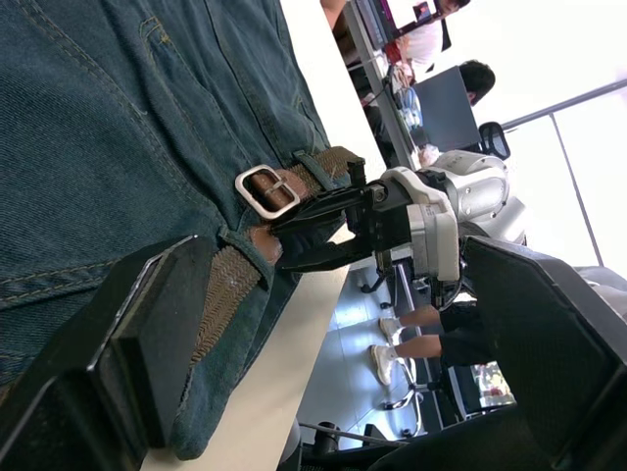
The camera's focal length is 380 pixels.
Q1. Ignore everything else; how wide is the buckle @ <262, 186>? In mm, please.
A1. ~41 mm

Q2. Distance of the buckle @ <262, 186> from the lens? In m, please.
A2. ~0.269 m

